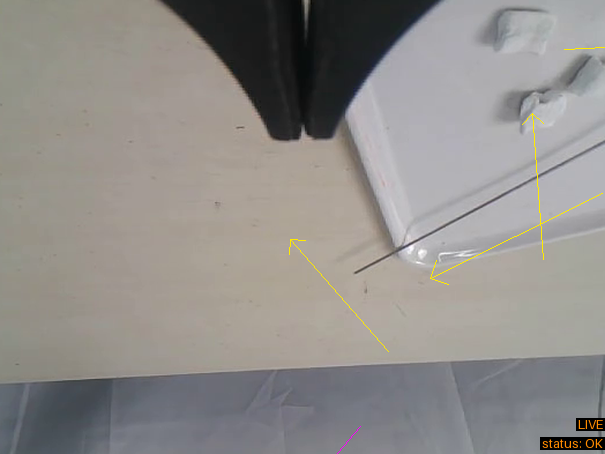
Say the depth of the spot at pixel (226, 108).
13.7 inches
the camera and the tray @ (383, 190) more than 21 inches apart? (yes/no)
no
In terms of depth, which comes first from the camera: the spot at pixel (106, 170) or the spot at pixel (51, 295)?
the spot at pixel (106, 170)
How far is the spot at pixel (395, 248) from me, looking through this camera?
18.5 inches
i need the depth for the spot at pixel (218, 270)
19.4 inches
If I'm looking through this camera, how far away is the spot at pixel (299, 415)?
29.8 inches
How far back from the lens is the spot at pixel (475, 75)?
13.4 inches
